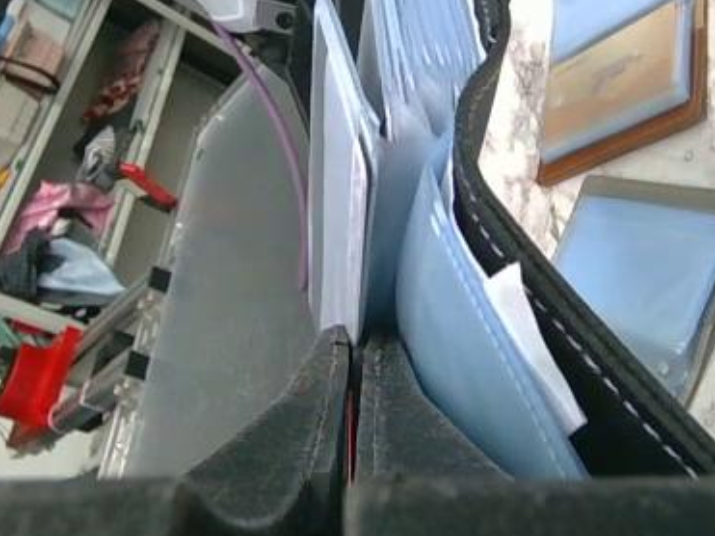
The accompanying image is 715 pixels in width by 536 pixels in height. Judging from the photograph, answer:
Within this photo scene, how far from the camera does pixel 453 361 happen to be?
4.10 inches

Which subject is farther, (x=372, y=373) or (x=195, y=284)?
(x=195, y=284)

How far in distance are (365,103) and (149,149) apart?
2636 mm

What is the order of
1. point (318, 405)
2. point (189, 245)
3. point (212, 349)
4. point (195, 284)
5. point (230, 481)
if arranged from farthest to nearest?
point (189, 245)
point (195, 284)
point (212, 349)
point (318, 405)
point (230, 481)

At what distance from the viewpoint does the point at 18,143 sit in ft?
7.589

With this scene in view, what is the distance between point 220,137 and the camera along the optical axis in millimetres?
1032

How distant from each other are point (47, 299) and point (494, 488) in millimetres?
2276

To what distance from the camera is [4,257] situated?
7.094 feet

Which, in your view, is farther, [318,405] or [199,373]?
[199,373]

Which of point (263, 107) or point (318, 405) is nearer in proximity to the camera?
point (318, 405)

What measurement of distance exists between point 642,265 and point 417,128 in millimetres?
246

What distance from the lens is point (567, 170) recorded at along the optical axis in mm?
405

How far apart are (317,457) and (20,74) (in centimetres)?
257.9

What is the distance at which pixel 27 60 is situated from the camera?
2.409 metres

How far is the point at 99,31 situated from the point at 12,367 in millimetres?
2166

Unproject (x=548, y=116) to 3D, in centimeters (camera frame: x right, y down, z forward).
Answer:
(11.0, -8.7, 42.9)

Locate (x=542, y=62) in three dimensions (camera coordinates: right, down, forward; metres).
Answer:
(0.118, -0.131, 0.474)

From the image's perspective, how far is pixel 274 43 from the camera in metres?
0.531

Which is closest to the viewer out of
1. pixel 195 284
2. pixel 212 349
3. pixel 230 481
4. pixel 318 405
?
pixel 230 481

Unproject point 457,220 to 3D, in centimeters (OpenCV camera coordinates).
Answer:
(1.5, -0.7, 10.8)

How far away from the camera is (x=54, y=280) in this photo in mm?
2121

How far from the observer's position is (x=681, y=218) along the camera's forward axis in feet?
1.057

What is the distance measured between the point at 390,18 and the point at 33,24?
2.724m
